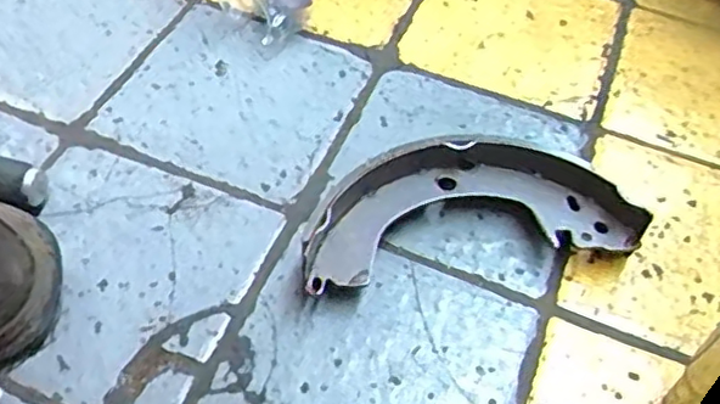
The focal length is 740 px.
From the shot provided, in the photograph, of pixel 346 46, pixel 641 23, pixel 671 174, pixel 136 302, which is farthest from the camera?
pixel 641 23

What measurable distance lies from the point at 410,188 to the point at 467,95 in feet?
0.393

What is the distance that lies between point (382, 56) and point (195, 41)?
5.23 inches

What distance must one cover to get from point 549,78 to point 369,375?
0.896 ft

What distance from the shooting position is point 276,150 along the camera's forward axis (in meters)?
0.470

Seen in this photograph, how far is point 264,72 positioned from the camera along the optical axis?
1.681ft

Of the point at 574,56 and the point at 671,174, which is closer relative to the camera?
the point at 671,174

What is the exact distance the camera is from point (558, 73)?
544 millimetres

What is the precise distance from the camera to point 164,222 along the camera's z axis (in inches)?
16.91

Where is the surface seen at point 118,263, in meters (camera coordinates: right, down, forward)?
(-0.133, 0.034, 0.410)

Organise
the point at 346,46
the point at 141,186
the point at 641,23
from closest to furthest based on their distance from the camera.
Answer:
the point at 141,186 < the point at 346,46 < the point at 641,23

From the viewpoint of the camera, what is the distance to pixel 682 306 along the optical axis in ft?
1.380

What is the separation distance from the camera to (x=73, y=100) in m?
0.486

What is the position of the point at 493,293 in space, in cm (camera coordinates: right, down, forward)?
(7.5, 5.2, 41.8)

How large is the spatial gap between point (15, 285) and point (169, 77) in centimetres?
19.7

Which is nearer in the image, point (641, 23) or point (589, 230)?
point (589, 230)

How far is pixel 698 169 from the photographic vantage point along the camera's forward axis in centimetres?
49.2

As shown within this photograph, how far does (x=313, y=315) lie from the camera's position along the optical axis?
0.401 metres

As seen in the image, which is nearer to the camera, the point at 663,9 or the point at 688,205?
the point at 688,205

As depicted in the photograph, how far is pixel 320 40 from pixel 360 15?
48 mm

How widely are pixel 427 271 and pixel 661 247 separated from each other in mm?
144

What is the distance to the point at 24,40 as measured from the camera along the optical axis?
515 millimetres

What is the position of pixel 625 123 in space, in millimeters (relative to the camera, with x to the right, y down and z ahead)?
(185, -55, 518)
